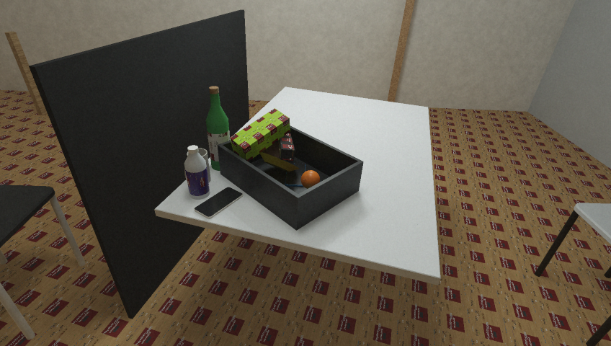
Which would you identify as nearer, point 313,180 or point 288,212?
point 288,212

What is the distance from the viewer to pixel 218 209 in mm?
1034

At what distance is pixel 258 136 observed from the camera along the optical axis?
3.664ft

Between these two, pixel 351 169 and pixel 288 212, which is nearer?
pixel 288 212

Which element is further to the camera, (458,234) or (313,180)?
(458,234)

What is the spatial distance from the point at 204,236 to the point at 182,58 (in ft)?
3.135

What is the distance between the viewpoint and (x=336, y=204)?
1.089m

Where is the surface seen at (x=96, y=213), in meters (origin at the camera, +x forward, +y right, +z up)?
(1.139, -0.713, -0.136)

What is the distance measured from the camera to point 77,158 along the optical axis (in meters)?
1.028

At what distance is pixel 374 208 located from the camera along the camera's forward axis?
1.087 m

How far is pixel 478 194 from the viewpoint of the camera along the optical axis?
2346 millimetres

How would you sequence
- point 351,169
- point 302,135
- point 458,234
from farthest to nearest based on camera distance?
point 458,234 → point 302,135 → point 351,169

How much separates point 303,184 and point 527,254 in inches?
60.80

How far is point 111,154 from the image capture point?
115.5 centimetres

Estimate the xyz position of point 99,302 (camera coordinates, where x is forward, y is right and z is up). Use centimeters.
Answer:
(150.1, -92.3, -58.0)

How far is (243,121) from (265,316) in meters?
1.207

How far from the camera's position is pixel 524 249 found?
191.1 cm

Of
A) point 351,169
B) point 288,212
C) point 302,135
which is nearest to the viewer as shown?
point 288,212

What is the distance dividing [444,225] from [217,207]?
5.037 feet

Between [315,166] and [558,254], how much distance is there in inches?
63.16

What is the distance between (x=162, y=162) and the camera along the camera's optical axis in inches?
56.55

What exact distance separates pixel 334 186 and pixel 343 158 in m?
0.149

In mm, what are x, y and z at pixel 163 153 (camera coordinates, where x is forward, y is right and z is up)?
(1429, -608, 85)
